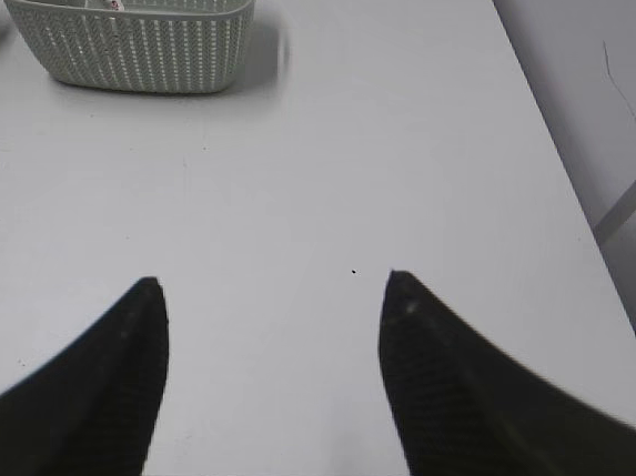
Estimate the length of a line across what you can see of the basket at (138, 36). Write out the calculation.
Physical size: about 18.8 cm
Edge pixels: (16, 26), (251, 26)
Size in the image = 251 - 16 = 235 px
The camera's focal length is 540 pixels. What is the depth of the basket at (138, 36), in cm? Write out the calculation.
Depth = focal length * physical size / size in the image = 540 * 18.8 / 235 = 43.2 cm
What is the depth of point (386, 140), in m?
0.47
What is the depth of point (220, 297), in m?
0.37
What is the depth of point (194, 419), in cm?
32.2
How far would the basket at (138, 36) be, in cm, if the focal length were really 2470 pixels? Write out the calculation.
Depth = focal length * physical size / size in the image = 2470 * 18.8 / 235 = 197.6 cm
